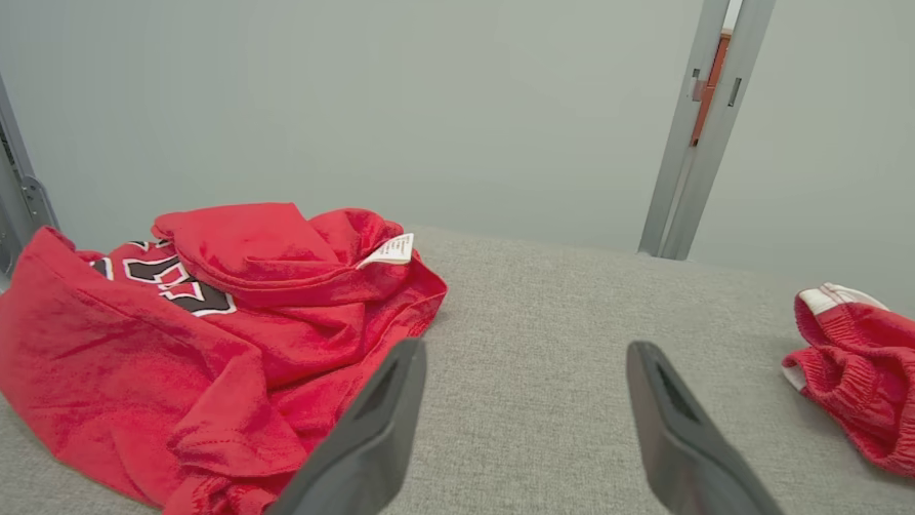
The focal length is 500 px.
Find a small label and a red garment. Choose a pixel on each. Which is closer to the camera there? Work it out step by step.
Small label: pixel (393, 251), depth ~ 28.2 cm
Red garment: pixel (189, 349), depth ~ 22.3 cm
Compare the depths: 22.3 < 28.2
Answer: red garment
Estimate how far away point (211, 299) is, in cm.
24.8
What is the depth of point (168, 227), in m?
0.277
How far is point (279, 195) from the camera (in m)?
0.768
